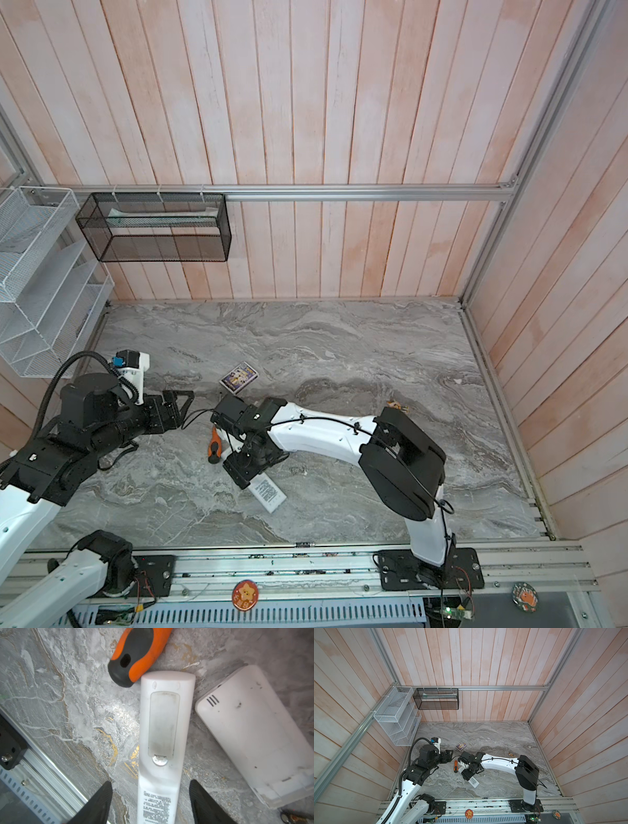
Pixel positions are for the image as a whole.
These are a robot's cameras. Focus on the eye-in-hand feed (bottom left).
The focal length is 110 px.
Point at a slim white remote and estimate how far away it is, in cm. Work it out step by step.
Position in the image: (163, 738)
Opposite edges: (139, 747), (185, 748)
Size in the image = sqrt((185 - 139)^2 + (748 - 747)^2) = 46 px
Physical size ≈ 4.6 cm
Distance from the camera = focal length * physical size / size in the image = 110 * 4.6 / 46 = 11.0 cm
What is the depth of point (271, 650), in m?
0.090
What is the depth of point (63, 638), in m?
0.123
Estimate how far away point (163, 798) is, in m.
0.125
